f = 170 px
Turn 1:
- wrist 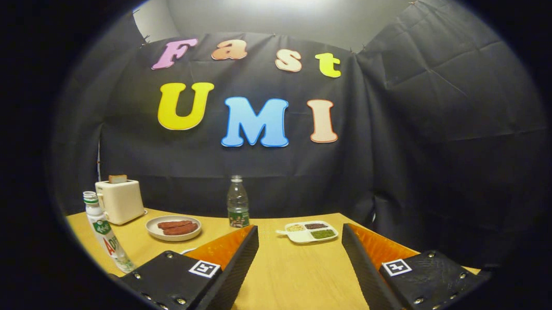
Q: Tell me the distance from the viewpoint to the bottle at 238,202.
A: 437 millimetres
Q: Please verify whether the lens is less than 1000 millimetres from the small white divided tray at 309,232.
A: yes
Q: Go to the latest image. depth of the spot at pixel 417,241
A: 533 millimetres
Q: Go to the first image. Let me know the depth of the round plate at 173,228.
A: 422 millimetres
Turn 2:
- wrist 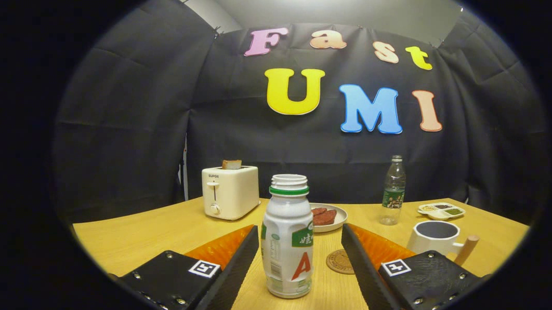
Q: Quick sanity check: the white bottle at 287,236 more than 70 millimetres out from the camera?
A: yes
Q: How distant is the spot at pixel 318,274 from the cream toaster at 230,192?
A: 286 millimetres
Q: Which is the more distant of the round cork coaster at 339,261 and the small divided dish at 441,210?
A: the small divided dish
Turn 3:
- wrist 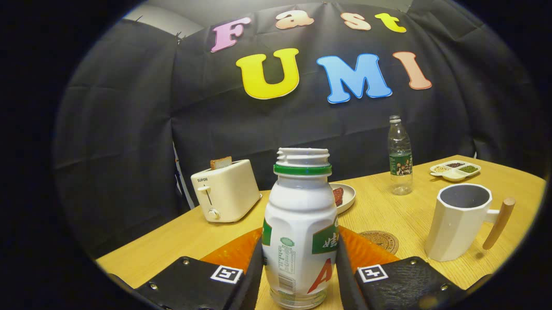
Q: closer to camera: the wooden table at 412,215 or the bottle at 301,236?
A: the bottle
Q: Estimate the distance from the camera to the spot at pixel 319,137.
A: 668 millimetres
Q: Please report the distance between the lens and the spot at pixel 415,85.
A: 546 millimetres
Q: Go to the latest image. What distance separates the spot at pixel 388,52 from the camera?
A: 552 millimetres
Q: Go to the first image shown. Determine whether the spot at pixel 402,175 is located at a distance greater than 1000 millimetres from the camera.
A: no
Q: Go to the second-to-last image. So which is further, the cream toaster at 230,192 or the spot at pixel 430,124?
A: the spot at pixel 430,124
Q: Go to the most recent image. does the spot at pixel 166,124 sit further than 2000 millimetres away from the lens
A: no
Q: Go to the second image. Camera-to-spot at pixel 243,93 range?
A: 782 millimetres
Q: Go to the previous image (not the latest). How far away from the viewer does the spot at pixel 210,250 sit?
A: 95 millimetres
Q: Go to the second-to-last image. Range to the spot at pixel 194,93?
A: 836 millimetres
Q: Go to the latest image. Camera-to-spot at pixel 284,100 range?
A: 680 millimetres
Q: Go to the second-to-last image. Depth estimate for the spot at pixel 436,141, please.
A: 580 millimetres
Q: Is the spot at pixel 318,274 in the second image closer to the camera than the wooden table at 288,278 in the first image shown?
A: yes
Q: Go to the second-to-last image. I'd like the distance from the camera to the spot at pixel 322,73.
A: 719 millimetres
